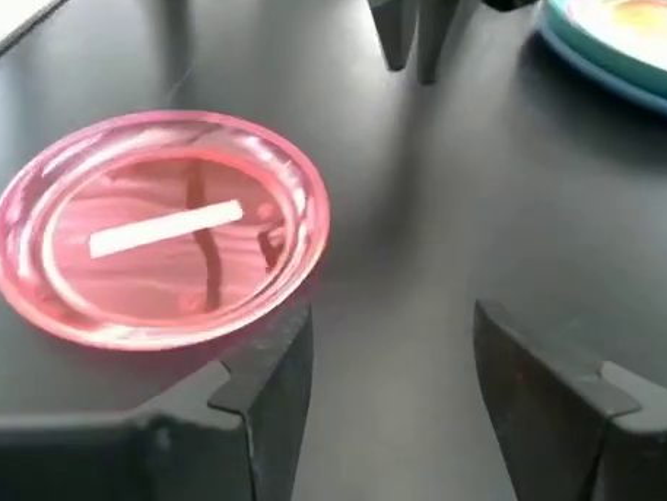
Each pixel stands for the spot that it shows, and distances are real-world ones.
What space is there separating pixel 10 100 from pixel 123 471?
351 mm

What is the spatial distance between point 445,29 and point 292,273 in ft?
0.511

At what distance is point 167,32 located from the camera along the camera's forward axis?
15.12 inches

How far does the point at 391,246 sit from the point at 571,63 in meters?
0.283

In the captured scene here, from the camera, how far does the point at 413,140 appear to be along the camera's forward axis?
323mm

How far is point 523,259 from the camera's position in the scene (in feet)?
0.851

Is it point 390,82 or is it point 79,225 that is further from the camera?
point 390,82

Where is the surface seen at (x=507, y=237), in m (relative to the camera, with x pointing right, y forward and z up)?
(0.100, 0.269, 0.007)

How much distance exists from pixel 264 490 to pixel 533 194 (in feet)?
0.909

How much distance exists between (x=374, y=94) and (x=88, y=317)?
24.9 cm

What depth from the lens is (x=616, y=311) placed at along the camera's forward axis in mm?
242

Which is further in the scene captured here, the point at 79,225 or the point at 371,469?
the point at 79,225

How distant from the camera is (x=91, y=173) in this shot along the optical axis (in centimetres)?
26.9

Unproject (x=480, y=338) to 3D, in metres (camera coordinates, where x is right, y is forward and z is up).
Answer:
(0.032, 0.101, -0.019)

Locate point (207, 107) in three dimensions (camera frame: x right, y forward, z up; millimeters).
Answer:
(-85, 323, 97)

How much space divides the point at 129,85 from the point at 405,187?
20.4cm

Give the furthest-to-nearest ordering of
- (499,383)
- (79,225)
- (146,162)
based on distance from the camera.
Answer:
(146,162)
(79,225)
(499,383)

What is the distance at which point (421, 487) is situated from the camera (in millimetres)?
178

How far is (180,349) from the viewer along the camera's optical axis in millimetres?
206

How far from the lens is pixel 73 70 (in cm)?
33.6

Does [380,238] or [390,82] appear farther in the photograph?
[390,82]

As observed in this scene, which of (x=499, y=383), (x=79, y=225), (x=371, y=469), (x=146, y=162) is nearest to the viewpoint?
(x=499, y=383)

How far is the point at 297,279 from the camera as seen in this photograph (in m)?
0.228
